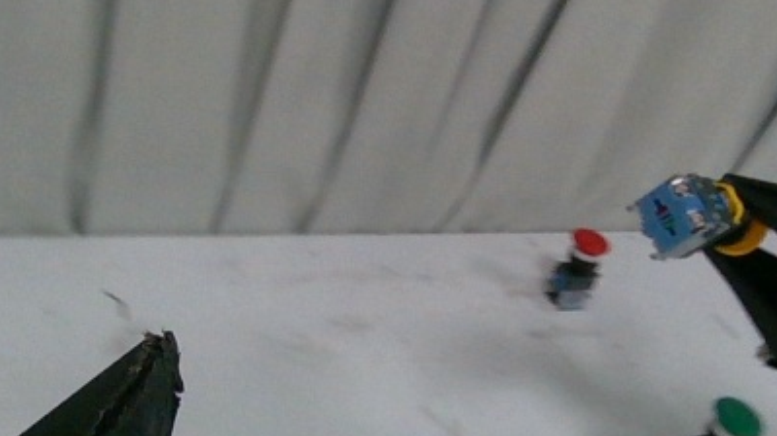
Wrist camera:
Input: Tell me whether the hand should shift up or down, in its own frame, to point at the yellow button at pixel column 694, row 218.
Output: down
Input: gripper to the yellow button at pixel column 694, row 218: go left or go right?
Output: right
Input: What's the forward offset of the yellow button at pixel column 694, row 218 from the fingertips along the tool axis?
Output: 22 cm
